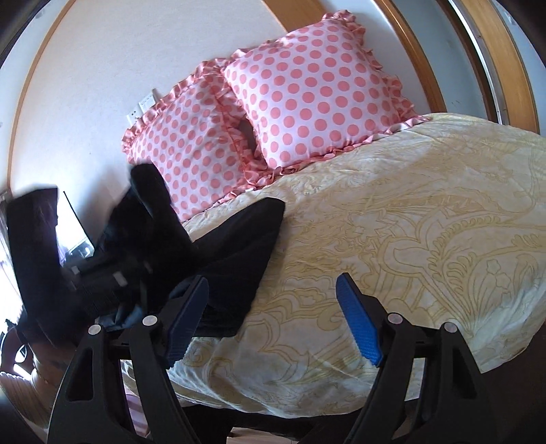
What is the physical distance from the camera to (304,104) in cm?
42.9

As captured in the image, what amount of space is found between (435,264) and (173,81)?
0.858 m

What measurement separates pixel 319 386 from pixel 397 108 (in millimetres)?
571

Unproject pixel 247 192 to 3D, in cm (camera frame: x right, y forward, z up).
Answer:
(-6.5, 53.4, 7.6)

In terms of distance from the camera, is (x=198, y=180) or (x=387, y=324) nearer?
(x=387, y=324)

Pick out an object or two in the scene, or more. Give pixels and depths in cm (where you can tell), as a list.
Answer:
- pants (239, 246)
- yellow bedspread (410, 222): 15.4 cm

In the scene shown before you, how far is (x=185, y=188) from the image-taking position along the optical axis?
1.990 feet

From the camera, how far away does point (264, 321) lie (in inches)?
5.63

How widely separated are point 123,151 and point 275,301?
926 mm

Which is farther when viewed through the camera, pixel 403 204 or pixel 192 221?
pixel 192 221

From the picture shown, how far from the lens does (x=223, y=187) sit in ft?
1.895

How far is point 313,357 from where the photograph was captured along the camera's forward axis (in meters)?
0.100

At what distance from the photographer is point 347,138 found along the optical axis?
43.5 cm

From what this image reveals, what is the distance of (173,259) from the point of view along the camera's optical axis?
172 millimetres

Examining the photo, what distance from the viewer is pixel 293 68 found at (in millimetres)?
409

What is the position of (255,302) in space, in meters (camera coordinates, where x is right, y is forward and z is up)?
(-0.015, 0.166, -0.067)

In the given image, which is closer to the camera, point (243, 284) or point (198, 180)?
point (243, 284)

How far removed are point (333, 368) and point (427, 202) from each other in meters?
0.167
